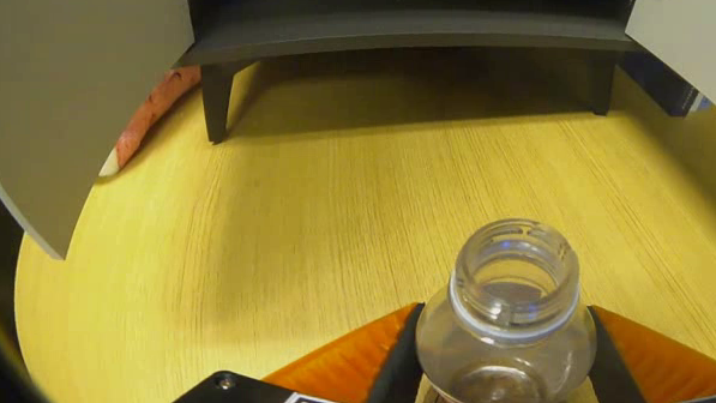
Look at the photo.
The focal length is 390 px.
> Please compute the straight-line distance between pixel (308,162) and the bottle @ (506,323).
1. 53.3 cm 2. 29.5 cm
2. 29.5 cm
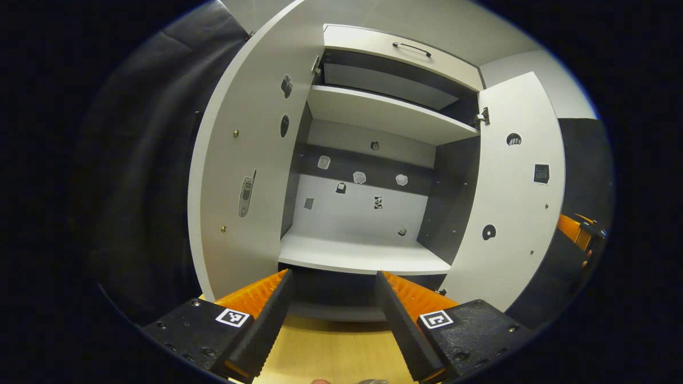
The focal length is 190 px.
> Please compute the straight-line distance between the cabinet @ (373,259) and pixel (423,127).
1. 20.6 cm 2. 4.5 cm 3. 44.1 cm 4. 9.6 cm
3. 44.1 cm
